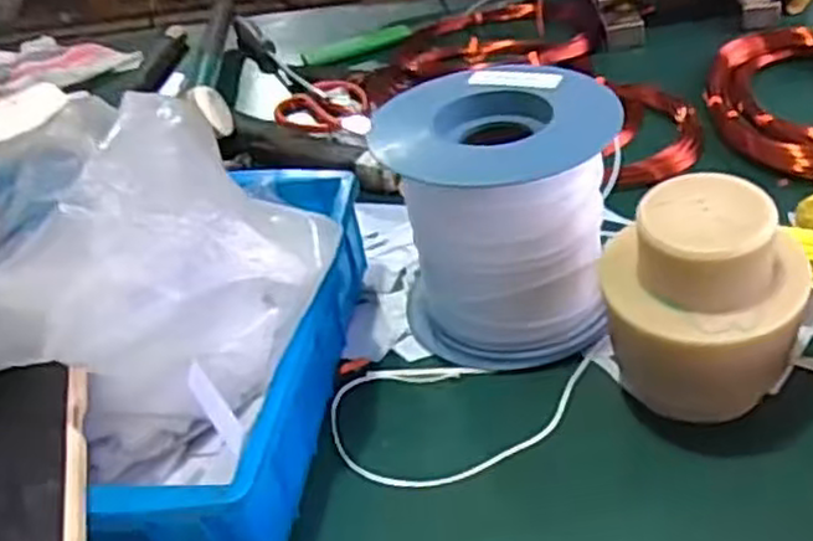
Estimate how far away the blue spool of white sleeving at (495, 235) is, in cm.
55.8
